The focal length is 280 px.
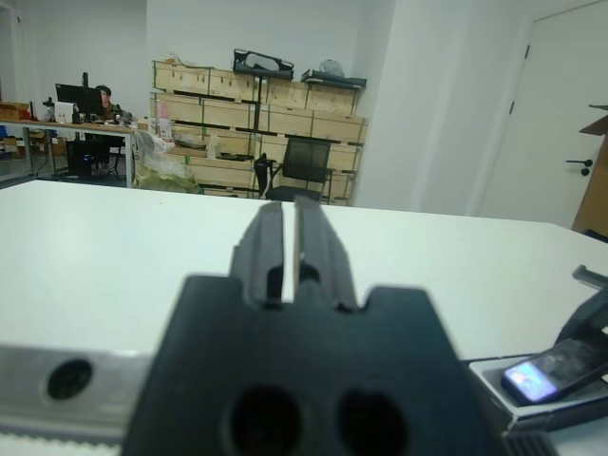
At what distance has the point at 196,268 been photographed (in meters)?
0.347

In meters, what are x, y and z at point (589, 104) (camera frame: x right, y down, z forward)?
(1.917, -0.796, 1.693)

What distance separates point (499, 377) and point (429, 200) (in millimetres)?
2851

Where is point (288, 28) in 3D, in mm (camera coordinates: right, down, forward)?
(11, -2089, 2912)

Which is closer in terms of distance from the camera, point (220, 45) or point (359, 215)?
point (359, 215)

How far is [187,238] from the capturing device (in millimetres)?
437

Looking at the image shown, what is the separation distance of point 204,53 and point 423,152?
7.929 feet

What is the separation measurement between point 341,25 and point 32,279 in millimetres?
3531

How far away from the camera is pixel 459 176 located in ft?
8.670

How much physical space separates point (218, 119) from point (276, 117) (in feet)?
1.858

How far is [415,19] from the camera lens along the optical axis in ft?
7.411

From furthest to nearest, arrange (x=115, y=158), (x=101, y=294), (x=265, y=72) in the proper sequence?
(x=115, y=158)
(x=265, y=72)
(x=101, y=294)

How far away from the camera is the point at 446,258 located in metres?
0.462

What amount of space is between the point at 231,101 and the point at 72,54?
254.9 centimetres

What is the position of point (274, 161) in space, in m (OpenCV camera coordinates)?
(-0.120, -0.621, 2.542)

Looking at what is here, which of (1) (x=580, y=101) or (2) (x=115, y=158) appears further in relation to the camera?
(2) (x=115, y=158)

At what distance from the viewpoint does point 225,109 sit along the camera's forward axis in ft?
8.748

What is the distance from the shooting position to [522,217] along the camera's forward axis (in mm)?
2161

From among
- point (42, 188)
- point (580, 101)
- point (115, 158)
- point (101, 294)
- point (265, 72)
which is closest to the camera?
point (101, 294)

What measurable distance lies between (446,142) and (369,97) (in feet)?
2.703

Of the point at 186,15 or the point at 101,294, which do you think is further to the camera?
the point at 186,15

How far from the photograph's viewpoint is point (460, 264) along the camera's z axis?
0.444 meters

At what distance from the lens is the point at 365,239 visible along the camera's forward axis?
513mm
